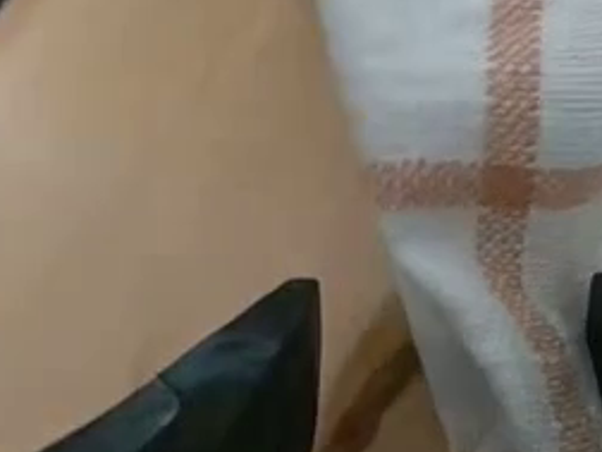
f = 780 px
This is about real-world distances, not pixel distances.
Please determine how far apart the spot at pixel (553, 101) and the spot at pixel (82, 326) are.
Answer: Best guess: 8 centimetres.
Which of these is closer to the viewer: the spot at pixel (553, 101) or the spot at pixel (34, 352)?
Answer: It's the spot at pixel (553, 101).
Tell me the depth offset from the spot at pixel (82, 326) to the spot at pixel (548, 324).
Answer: About -3 centimetres.
